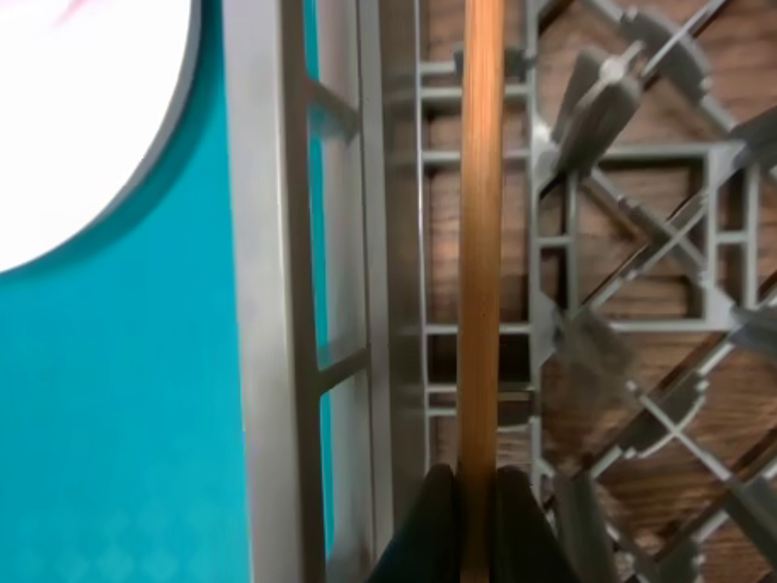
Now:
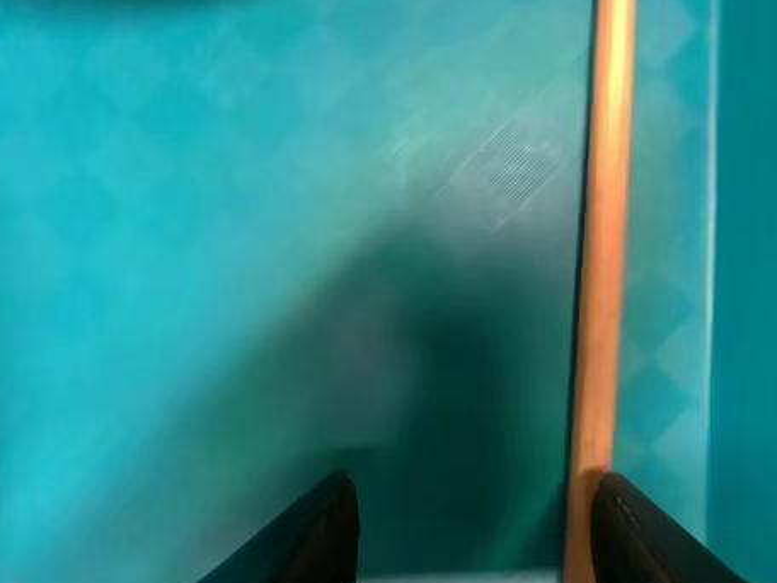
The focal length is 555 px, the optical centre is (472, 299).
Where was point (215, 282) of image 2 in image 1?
[73, 410]
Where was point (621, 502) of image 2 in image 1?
on the gripper
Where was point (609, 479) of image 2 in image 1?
on the gripper
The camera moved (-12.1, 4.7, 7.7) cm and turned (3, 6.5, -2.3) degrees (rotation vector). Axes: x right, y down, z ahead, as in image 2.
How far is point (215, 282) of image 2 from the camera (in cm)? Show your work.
Same point in image 1: (73, 410)
Lens distortion: small
Without the rotation = (73, 410) rotated by (-3, -6.5, 2.3) degrees = (-43, 434)
Shift in x = -43 - 215 = -258 px
Pixels from centre = -43 - 472 = -515 px
Depth = (focal length · move right - pixels from centre · move ahead) / shift = (555 · (-12.1) - (-515) · 7.7) / (-258) = (-6715.5 - (-3965.5)) / (-258) = -2750 / (-258) = 10.7 cm
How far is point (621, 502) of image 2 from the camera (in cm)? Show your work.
Same point in image 1: it moves with the camera, so can't triangulate
Estimated depth ≈ 8.0 cm
